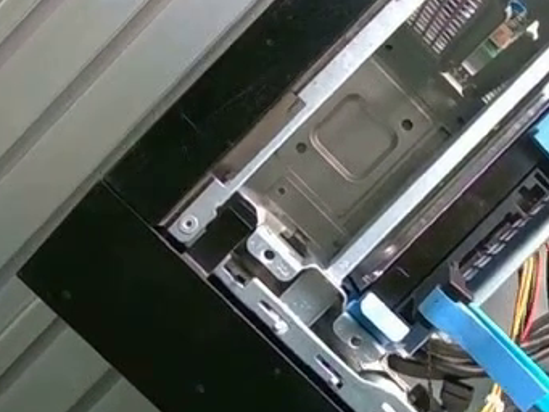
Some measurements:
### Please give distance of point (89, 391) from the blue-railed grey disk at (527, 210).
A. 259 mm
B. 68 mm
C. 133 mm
A

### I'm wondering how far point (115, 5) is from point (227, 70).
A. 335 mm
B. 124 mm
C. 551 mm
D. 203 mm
D

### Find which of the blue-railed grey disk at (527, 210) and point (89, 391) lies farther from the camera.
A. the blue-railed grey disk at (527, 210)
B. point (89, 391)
B

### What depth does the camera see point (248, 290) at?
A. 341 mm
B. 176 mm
B

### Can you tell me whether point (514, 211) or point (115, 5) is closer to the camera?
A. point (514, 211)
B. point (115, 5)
A

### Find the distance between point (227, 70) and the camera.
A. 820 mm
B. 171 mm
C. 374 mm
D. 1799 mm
B

